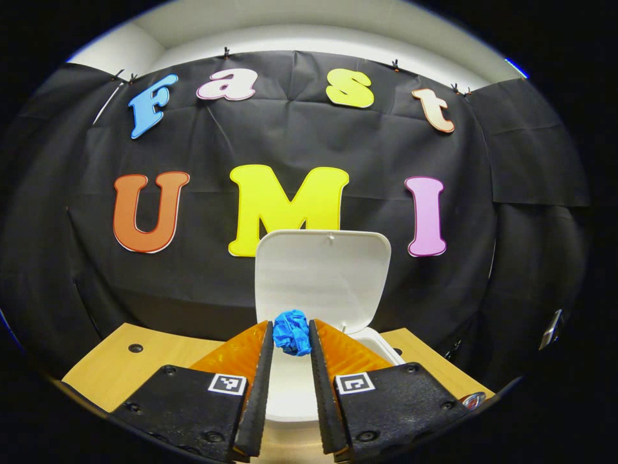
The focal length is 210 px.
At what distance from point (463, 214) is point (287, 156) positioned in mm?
690

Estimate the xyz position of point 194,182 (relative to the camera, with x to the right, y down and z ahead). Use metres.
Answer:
(-0.314, -0.157, 0.486)

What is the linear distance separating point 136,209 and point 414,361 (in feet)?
3.201

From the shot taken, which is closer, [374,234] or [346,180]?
[374,234]

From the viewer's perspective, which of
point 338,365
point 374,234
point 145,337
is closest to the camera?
point 338,365

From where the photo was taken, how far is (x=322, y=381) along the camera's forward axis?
64 millimetres

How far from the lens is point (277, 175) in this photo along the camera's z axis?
0.530 metres

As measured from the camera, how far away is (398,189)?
583 millimetres

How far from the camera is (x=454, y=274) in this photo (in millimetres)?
641

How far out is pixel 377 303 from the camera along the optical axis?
277 mm

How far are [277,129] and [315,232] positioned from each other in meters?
0.465

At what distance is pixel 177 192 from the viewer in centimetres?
47.3

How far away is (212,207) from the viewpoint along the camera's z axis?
0.499m

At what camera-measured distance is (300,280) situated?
0.807ft

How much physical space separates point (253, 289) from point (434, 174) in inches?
28.48

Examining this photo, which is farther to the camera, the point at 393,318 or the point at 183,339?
the point at 393,318

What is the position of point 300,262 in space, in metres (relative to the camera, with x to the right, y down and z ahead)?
(-0.010, 0.041, 0.240)

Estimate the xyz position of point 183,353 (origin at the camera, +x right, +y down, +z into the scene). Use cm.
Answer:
(-34.7, 39.1, 39.5)

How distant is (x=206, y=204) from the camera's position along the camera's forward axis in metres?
0.495

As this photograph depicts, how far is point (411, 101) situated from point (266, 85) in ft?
1.858

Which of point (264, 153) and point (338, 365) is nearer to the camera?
point (338, 365)

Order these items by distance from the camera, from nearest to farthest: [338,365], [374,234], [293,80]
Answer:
1. [338,365]
2. [374,234]
3. [293,80]

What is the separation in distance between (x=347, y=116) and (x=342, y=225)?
409 millimetres
